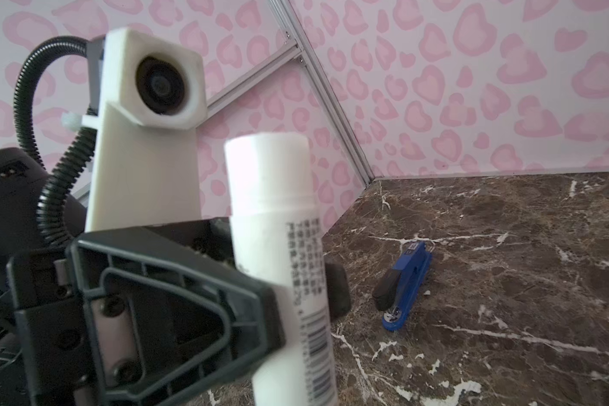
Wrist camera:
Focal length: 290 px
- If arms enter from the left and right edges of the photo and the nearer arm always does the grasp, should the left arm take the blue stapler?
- No.
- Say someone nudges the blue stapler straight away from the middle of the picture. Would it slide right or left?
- Right.
